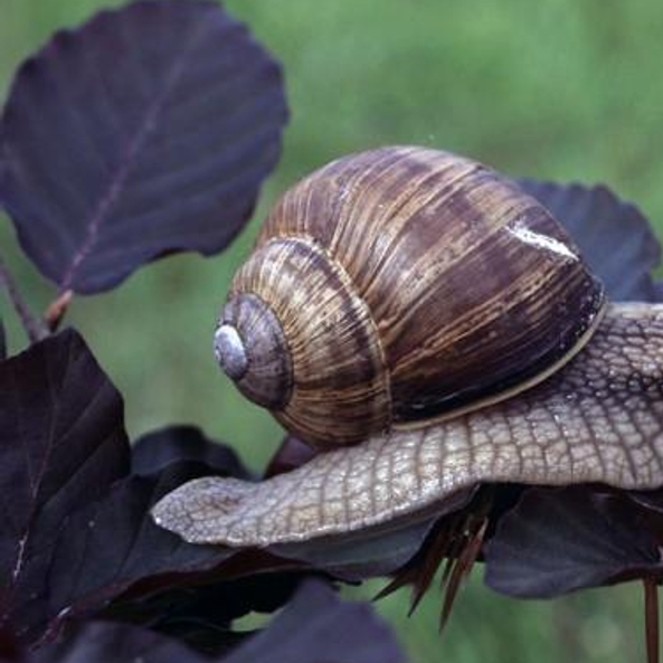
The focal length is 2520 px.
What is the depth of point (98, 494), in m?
0.229
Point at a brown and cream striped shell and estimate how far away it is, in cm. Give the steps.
Pixel: (403, 295)
Endpoints: (215, 339), (580, 258)
Size in pixels = √((580 - 215)² + (339 - 258)²) = 374 px
Actual size ≈ 4.0 cm
Distance = focal length · actual size / size in pixels = 2520 · 4.0 / 374 = 27.0 cm
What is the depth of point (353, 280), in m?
0.267
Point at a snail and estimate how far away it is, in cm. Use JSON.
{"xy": [477, 354], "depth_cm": 26.5}
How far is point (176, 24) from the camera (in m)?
0.281
